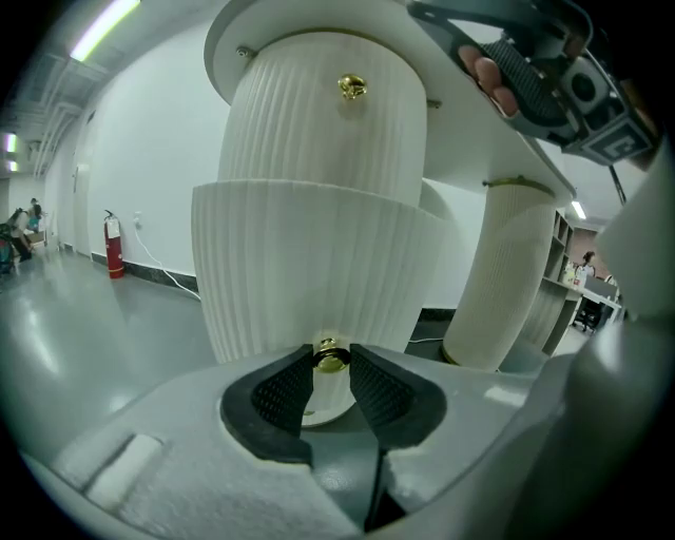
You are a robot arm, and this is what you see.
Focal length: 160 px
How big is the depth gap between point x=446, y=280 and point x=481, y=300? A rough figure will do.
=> 341 mm
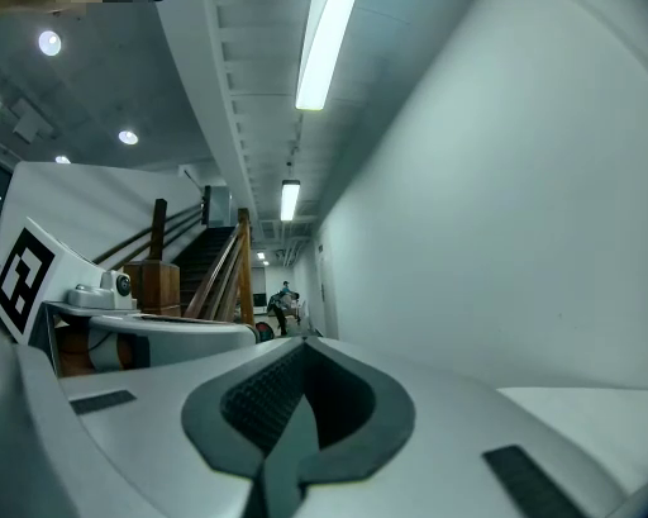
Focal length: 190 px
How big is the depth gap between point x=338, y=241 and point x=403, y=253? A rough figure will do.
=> 1286 mm
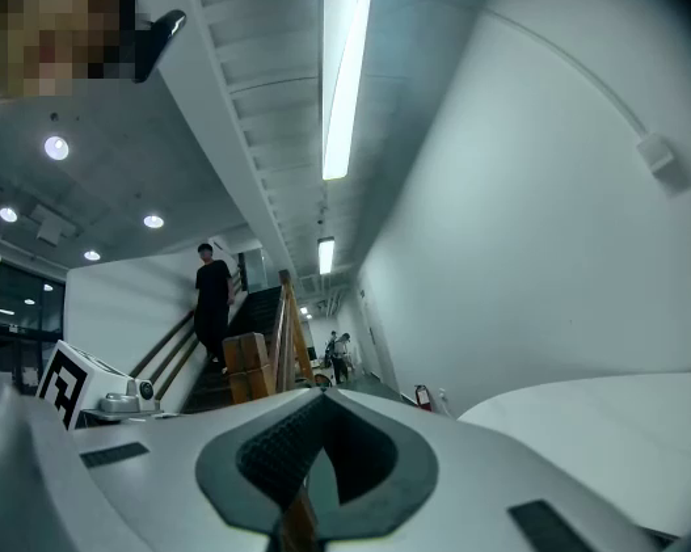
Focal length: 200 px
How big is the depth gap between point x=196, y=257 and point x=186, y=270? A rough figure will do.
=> 403 mm
